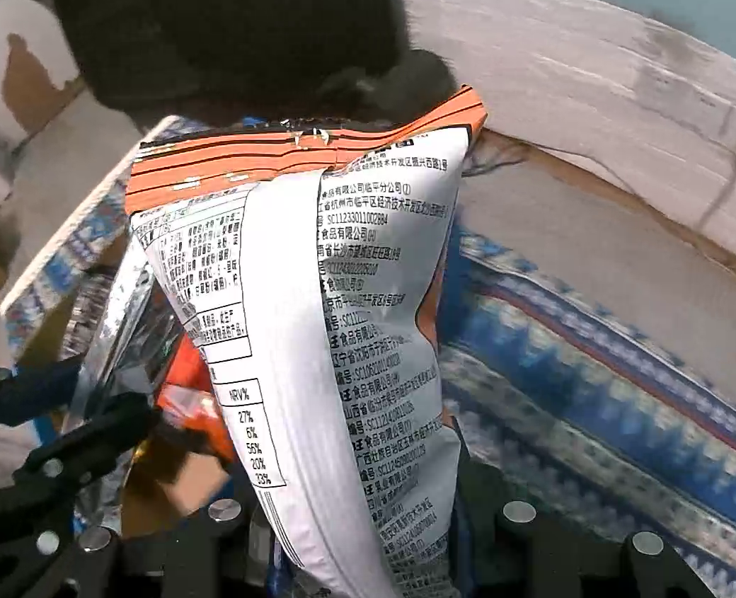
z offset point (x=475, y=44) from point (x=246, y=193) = 675 mm.
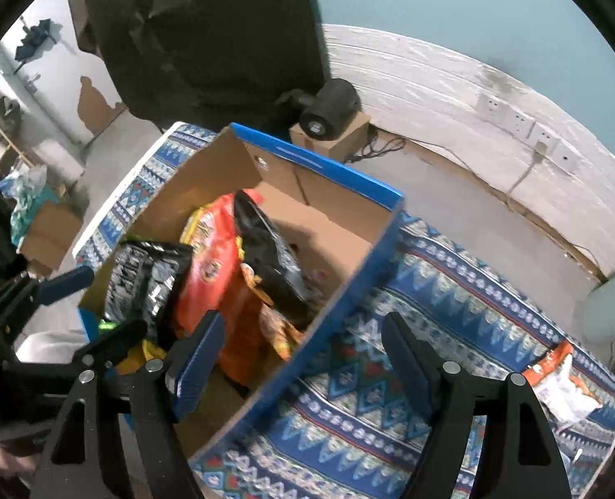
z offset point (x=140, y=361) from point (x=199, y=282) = 40 mm.
